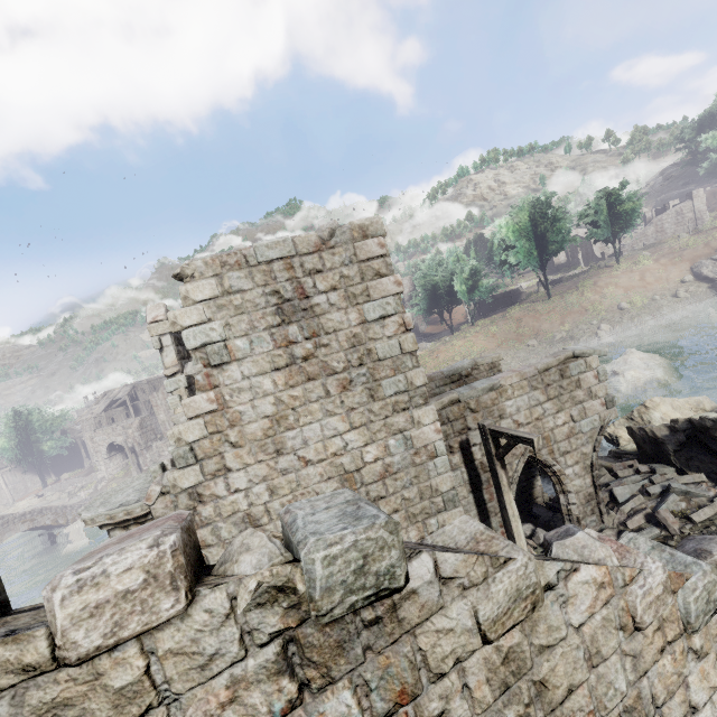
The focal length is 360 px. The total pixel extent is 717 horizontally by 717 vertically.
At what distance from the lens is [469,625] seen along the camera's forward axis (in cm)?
279

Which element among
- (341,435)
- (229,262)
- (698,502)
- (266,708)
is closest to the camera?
(266,708)

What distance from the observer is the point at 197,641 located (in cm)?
209

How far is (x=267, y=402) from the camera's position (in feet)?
23.5

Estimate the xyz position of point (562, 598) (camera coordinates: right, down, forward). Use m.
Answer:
(1.82, 2.14, 3.19)

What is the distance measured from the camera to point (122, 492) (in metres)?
7.79

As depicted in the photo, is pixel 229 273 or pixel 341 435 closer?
pixel 229 273

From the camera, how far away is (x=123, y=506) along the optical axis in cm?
681

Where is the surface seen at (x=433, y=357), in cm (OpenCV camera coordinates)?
(853, -6, 4103)

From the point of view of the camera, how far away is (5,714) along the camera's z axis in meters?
1.78

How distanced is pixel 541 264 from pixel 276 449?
1741 inches

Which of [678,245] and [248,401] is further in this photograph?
[678,245]

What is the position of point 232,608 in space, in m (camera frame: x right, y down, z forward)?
(-0.76, 1.51, 2.16)

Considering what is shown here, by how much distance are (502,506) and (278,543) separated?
7.41 meters

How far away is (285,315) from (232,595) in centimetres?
555

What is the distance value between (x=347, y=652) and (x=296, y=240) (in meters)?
6.55

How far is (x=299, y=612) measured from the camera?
2.31m

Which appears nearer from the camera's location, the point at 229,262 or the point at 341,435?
the point at 229,262

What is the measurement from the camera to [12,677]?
5.88 feet

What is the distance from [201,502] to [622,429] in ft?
58.0

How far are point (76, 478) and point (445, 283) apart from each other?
193 ft

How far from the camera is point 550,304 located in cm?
4147

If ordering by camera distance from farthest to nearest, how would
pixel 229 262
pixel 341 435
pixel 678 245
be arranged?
1. pixel 678 245
2. pixel 341 435
3. pixel 229 262
